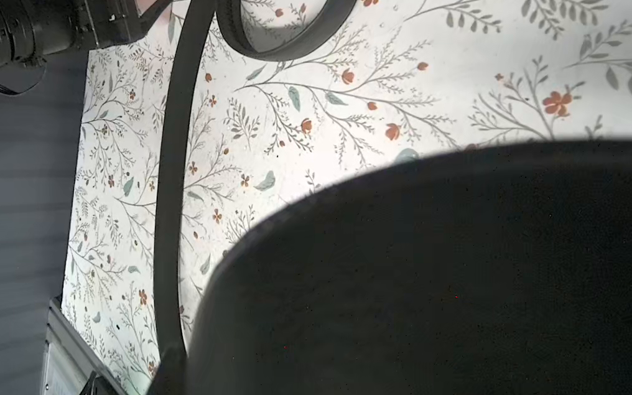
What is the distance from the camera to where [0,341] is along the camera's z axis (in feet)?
2.151

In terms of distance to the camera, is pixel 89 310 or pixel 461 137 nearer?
pixel 461 137

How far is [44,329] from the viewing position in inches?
27.92

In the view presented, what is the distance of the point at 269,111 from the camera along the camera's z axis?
1.281 ft

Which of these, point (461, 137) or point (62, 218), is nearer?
point (461, 137)

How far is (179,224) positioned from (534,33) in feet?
1.236

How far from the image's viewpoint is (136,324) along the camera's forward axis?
0.544 metres

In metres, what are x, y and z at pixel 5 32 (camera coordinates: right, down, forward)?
(-0.230, -0.112, 0.263)

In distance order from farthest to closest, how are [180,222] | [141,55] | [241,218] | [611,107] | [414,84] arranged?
[141,55] > [180,222] > [241,218] > [414,84] > [611,107]

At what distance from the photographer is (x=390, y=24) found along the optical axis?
1.039 feet

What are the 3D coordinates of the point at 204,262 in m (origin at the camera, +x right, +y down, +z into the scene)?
(-0.123, 0.065, 0.455)

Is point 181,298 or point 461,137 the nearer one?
point 461,137

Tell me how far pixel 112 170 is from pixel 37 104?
0.170m

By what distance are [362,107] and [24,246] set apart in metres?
0.617

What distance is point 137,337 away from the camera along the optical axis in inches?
21.32

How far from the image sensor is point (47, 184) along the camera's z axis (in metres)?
0.633

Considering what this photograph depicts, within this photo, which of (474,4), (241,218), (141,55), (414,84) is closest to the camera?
(474,4)

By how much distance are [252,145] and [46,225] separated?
0.474 metres

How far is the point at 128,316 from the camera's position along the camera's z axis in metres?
0.554

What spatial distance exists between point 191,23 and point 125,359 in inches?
16.59

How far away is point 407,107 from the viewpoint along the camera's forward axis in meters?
0.314

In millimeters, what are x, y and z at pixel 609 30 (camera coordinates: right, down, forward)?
(154, -86, 248)

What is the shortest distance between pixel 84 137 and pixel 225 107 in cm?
35.6
